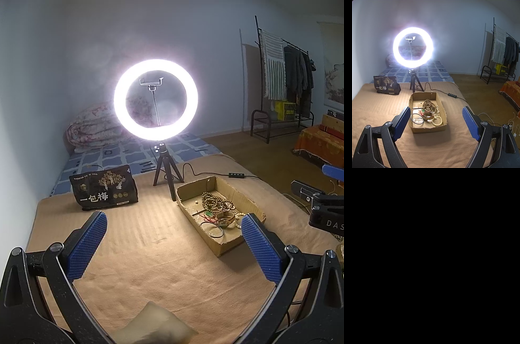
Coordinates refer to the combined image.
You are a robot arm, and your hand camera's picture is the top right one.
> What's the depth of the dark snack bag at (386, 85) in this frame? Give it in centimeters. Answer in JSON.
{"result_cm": 54.1}
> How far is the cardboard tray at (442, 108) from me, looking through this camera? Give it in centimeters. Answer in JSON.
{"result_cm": 42.3}
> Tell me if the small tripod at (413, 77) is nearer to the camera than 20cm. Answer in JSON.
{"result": false}
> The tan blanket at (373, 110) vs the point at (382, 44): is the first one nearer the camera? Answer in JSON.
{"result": true}
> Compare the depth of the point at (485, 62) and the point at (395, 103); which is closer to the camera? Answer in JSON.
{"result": "point at (395, 103)"}
